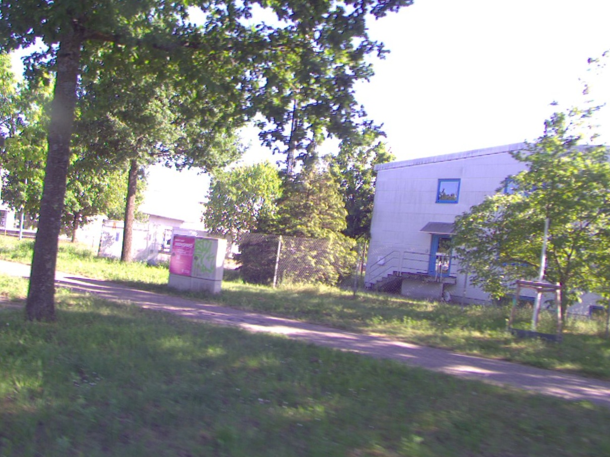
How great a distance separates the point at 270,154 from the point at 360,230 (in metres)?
23.7

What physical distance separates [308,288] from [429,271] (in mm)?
11415

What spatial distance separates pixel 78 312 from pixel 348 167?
26375mm

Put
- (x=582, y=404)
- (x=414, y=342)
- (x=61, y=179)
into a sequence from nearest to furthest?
(x=582, y=404)
(x=61, y=179)
(x=414, y=342)

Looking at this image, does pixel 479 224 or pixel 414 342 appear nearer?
pixel 414 342

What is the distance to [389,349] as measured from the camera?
8084 millimetres

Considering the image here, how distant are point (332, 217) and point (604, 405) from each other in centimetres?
1391

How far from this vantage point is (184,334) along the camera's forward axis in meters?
6.88

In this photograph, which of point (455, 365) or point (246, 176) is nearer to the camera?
point (455, 365)

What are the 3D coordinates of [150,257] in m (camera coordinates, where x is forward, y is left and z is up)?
(19.69, 6.29, -1.13)

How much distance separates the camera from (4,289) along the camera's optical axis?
338 inches

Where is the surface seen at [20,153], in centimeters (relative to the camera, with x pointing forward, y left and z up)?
(1954, 1148, 291)

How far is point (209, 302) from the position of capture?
440 inches

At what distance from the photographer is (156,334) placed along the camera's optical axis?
6585 mm

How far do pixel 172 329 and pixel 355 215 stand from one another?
24.2 meters

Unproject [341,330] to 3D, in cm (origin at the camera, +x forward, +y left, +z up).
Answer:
(949, -69, -188)

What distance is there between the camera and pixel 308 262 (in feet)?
57.0

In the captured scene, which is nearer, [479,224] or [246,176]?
[479,224]

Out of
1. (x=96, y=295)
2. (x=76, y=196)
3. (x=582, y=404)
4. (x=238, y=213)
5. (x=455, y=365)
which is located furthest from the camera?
(x=238, y=213)

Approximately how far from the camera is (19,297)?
827cm

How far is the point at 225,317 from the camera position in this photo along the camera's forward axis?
30.8 ft

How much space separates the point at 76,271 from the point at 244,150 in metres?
7.04

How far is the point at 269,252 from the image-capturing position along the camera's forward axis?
65.8 ft
